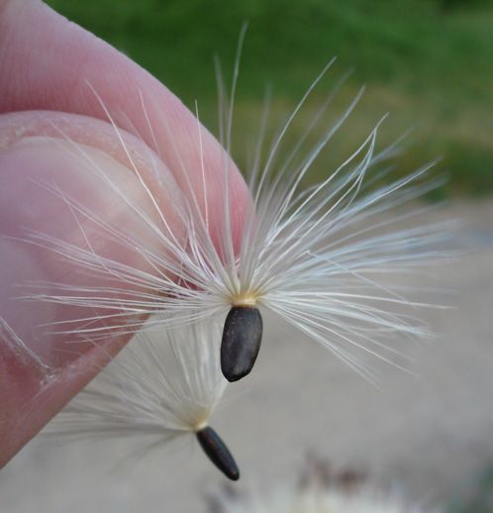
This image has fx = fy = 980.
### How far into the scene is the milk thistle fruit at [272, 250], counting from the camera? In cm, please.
around 9.3 cm

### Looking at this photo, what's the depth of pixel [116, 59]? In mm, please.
around 101 mm

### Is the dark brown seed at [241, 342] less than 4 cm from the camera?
nope

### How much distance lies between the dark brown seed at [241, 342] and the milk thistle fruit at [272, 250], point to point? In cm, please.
around 1.6 cm

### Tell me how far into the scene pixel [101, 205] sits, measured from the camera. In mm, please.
around 87 mm

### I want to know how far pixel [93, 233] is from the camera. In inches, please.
around 3.4 in

